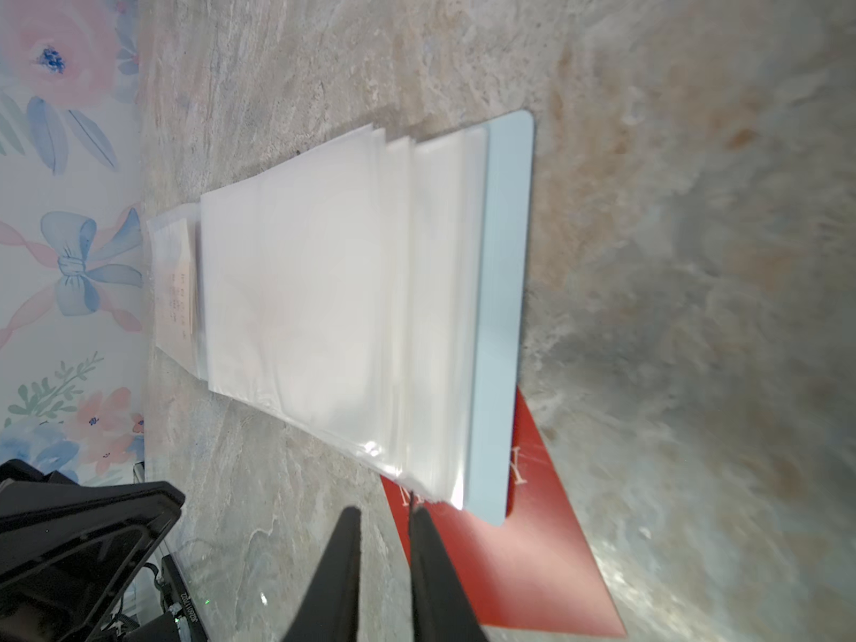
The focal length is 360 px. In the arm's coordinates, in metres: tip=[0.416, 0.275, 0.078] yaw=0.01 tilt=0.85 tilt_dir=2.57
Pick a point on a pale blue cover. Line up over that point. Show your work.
Pale blue cover: pixel (503, 306)
Going straight down, the gripper lands at: (503, 458)
Offset right in the image: about 0.000 m
Offset up in the image: about 0.055 m
Image right, in the arm's axes = (cos(yaw), sin(yaw)) = (cos(0.01), sin(0.01)) = (1.000, 0.010)
Image up, in the arm's axes = (-sin(yaw), cos(yaw)) = (-0.010, 1.000)
Move = offset right * image right + offset up * image up = 0.000 * (1.000, 0.010) + 0.055 * (-0.010, 1.000) = (-0.001, 0.055) m
Target = tip + move = (0.416, 0.275) + (-0.001, 0.055) = (0.415, 0.330) m
Distance to move = sqrt((-0.001)^2 + 0.055^2) = 0.055 m
Lined up before the move (within 0.02 m)? 0.055 >= 0.02, so no
